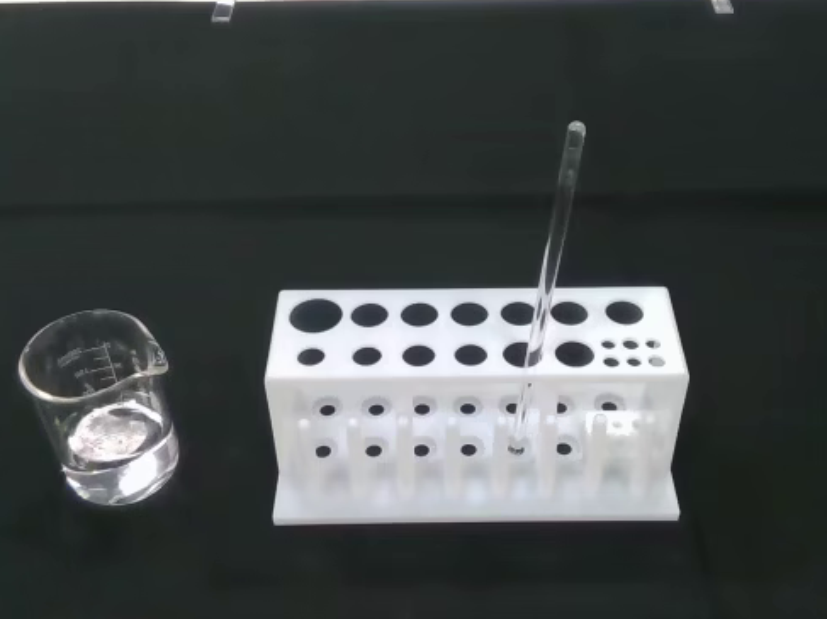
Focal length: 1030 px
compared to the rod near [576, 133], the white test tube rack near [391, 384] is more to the left in this shot.
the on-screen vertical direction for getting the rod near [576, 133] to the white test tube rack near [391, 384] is down
